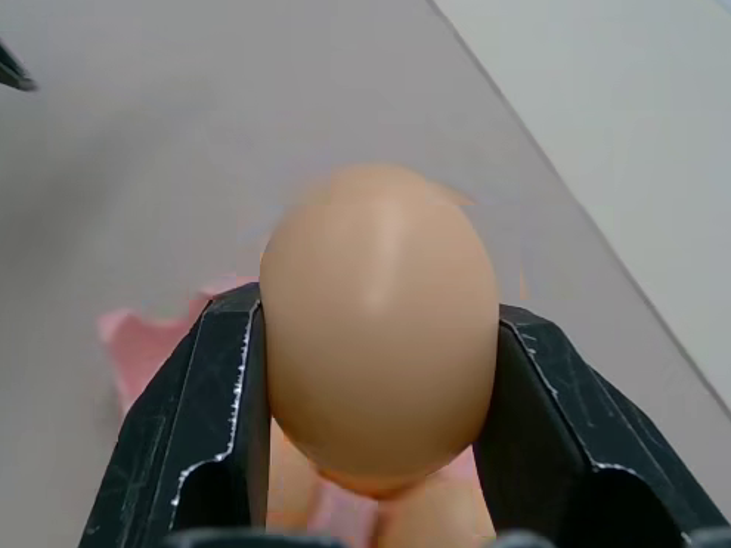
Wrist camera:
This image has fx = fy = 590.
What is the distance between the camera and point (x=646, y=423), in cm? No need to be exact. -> 7 centimetres
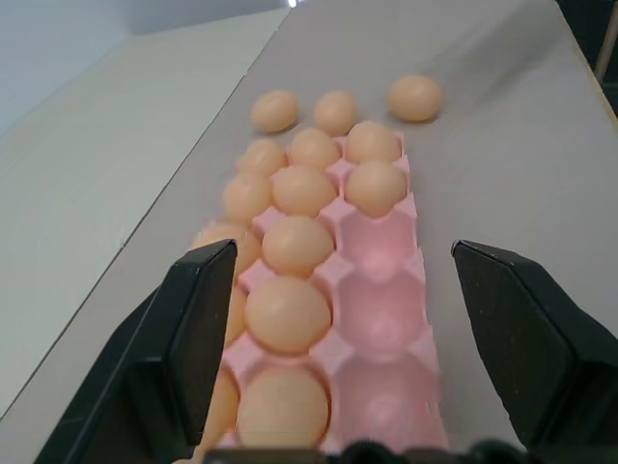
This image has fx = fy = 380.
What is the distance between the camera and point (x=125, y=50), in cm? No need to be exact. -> 76 centimetres
